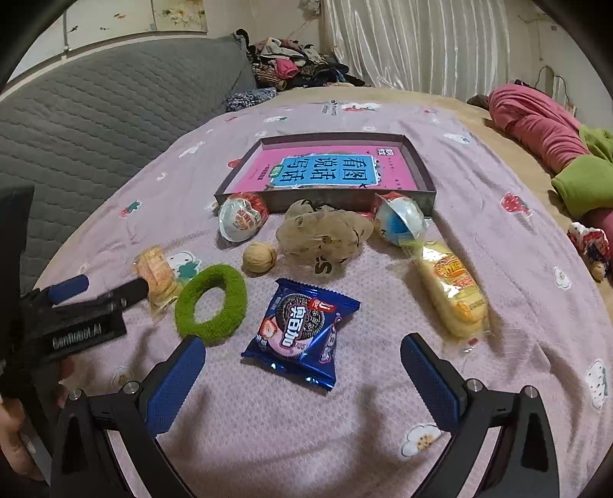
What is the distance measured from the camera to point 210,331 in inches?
7.02

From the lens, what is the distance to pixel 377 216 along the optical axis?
0.222 meters

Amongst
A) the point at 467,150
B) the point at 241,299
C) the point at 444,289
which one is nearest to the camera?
the point at 444,289

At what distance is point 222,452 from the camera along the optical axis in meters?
0.116

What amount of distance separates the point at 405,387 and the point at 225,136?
71.2 cm

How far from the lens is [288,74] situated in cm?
128.6

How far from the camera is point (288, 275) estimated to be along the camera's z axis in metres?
0.224

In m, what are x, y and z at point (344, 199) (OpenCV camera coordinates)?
(0.050, -0.085, 0.284)

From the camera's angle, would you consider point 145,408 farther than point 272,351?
No

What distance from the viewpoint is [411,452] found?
0.106 meters

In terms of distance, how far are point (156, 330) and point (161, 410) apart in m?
0.168

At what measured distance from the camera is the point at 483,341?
146 mm

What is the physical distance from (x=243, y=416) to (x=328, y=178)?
33.0 cm

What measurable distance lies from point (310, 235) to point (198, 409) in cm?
16.8

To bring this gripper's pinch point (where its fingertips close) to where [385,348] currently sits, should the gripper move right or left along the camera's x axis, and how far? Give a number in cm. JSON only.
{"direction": "right", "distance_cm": 5.9}

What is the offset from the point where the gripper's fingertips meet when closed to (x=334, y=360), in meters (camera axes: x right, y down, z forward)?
(0.020, 0.028, 0.025)

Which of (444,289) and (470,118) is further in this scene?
(470,118)

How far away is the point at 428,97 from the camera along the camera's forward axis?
955mm

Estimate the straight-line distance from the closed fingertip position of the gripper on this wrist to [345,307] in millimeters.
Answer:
52

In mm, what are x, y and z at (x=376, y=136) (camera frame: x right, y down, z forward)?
(144, -264, 405)

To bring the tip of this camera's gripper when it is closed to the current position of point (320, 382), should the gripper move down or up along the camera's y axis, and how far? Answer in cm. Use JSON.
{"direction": "down", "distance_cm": 3.7}

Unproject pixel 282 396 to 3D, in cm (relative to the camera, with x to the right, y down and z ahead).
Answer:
(-1.5, 8.8, 14.3)

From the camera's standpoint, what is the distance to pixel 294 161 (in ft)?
1.334

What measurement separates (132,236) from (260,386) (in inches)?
13.15

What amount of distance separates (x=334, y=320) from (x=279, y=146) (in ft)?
1.392

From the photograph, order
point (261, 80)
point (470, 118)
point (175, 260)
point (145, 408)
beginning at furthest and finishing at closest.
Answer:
point (261, 80)
point (470, 118)
point (175, 260)
point (145, 408)

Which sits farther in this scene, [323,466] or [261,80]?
[261,80]
